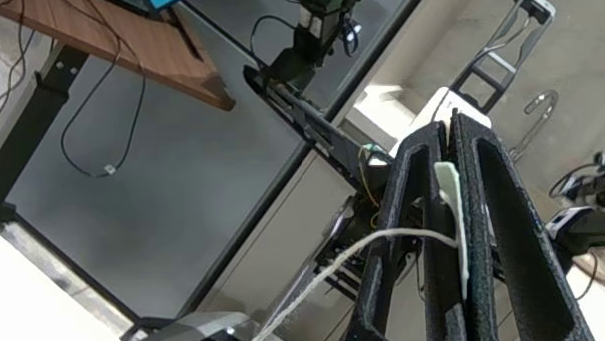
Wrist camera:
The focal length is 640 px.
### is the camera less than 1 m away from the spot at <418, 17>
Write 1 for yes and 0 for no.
0

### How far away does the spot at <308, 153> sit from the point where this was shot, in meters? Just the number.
1.55

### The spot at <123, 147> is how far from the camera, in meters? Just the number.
1.72

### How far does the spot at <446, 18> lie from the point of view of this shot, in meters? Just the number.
1.77

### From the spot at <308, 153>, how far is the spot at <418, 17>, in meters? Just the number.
0.42

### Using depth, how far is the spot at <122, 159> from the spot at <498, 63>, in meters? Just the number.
0.98

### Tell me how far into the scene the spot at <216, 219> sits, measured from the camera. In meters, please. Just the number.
1.65

